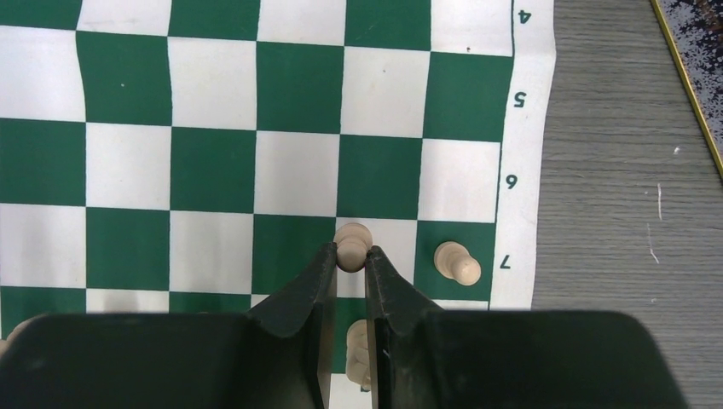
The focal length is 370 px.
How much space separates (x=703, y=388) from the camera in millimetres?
183

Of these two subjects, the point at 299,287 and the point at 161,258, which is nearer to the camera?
the point at 299,287

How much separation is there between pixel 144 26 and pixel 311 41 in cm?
7.1

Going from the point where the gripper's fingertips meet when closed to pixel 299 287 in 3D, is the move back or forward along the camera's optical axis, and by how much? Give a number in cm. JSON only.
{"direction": "back", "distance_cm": 5.2}

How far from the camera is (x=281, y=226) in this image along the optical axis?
166mm

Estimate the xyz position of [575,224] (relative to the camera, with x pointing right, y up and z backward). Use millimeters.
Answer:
(104, -7, -173)

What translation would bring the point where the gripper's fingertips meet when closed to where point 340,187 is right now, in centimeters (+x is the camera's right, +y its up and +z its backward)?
(-0.4, 2.8, -1.6)

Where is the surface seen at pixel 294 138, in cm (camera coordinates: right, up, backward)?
(-2.8, 3.1, -16.3)

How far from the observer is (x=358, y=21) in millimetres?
160

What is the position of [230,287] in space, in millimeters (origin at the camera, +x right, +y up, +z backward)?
(-57, -36, -167)

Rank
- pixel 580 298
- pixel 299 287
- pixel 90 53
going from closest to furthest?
pixel 299 287, pixel 90 53, pixel 580 298

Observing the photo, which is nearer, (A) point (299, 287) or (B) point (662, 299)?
(A) point (299, 287)

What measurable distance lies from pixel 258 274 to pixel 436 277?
0.08m

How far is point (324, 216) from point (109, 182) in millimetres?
96

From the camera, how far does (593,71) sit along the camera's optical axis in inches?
6.61

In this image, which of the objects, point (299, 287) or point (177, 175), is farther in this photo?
point (177, 175)

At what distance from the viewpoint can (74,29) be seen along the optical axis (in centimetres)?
15.5

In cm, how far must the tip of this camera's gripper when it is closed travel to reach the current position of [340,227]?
1.5

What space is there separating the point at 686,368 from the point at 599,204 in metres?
0.10

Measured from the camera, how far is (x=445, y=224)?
16.9 cm

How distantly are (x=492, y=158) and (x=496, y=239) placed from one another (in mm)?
38

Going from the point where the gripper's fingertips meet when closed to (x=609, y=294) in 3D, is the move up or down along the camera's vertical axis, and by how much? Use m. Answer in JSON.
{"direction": "down", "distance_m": 0.023}

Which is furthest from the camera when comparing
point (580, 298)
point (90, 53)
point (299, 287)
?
point (580, 298)

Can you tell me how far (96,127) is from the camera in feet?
0.52

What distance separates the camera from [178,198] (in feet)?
0.54

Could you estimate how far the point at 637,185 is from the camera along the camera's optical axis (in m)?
0.17

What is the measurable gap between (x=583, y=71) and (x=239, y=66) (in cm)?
15.5
